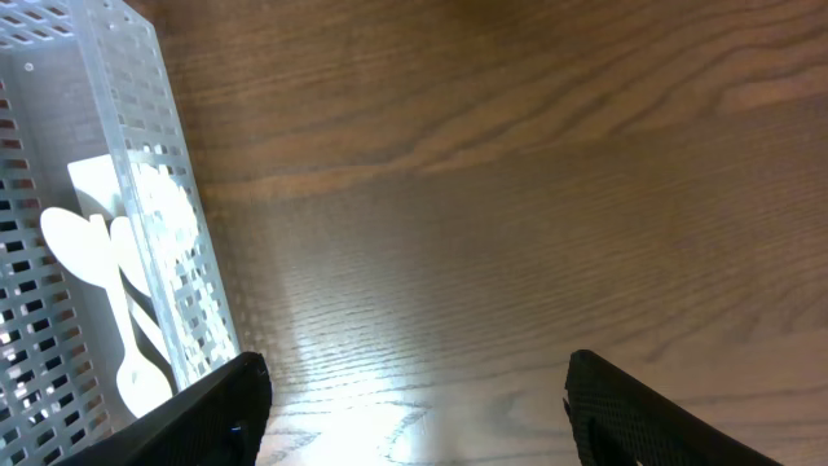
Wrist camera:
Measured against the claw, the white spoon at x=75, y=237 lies left.
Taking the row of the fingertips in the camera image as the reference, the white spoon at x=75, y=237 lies above it.
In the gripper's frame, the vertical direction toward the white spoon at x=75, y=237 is down.
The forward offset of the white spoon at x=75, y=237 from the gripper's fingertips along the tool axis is 18.5 centimetres.
